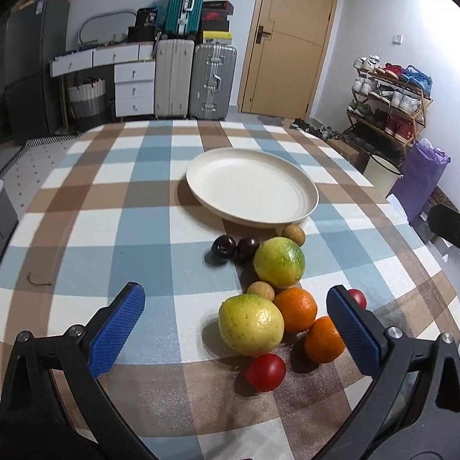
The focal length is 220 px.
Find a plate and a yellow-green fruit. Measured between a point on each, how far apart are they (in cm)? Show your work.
Plate: pixel (249, 187), depth ≈ 33.1 cm
Yellow-green fruit: pixel (251, 323), depth ≈ 13.6 cm
Offset in the image plane ≈ 12.2 cm
Depth offset = 33.1 − 13.6 = 19.5 cm
Total distance = √(offset in the image plane² + depth offset²) = √(12.2² + 19.5²) = 23.0 cm
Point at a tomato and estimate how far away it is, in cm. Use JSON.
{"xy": [265, 372], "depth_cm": 12.6}
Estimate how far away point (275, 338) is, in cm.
13.7
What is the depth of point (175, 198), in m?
0.29
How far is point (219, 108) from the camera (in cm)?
169.7
